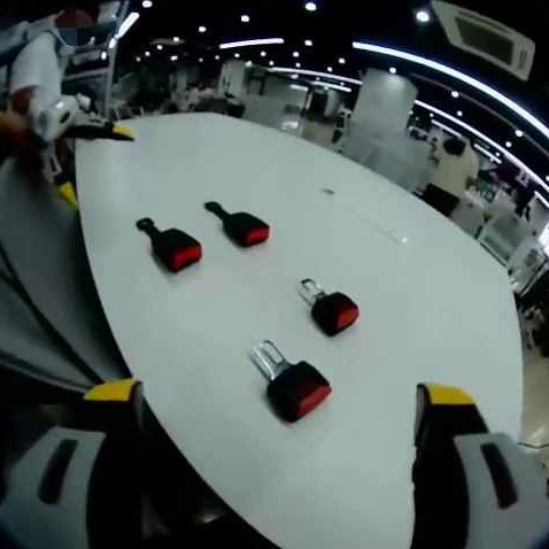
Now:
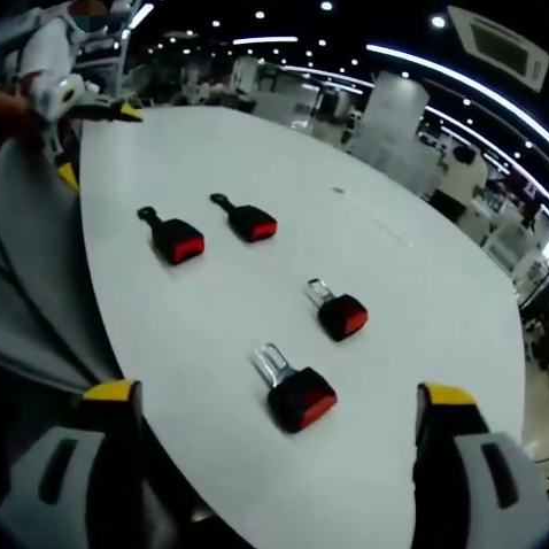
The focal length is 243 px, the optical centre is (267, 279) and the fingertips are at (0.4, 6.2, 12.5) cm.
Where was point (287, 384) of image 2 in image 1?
[284, 377]
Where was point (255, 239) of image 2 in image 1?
[249, 244]
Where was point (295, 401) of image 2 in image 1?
[293, 394]
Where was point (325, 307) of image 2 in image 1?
[318, 304]
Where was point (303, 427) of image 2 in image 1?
[301, 417]
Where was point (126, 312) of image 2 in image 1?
[131, 318]
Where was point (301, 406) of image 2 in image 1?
[297, 396]
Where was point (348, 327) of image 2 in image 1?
[340, 323]
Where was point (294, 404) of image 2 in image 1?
[292, 396]
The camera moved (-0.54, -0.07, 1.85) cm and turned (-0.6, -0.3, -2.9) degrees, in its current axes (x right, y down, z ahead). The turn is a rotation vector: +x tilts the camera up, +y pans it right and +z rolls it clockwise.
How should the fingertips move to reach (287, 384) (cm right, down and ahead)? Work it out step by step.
Match in image 1: (284, 377)
Lens distortion: small
Without the rotation = (284, 377) rotated by (0.6, 0.3, 2.9) degrees = (280, 375)
Parallax in y = 375 - 384 = -9 px, too small to triangulate
Estimated depth: about 20.0 cm
Right of the camera: about 1.8 cm
Down from the camera: about 9.2 cm
Offset = (right, down, depth) - fingertips = (1.8, 9.2, 20.0) - (0.4, 6.2, 12.5) = (1.4, 3.0, 7.5) cm
Would the fingertips close on that exact spot? no
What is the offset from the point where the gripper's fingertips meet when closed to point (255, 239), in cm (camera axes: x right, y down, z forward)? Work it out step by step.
Match in image 1: (249, 244)
Lens distortion: small
Without the rotation = (249, 244) rotated by (0.6, 0.3, 2.9) degrees = (252, 241)
Parallax in x = 252 - 255 = -3 px, too small to triangulate
Estimated depth: about 36.0 cm
Right of the camera: about -1.8 cm
Down from the camera: about -6.1 cm
Offset = (right, down, depth) - fingertips = (-1.8, -6.1, 36.0) - (0.4, 6.2, 12.5) = (-2.2, -12.3, 23.5) cm
Would the fingertips close on that exact spot? no
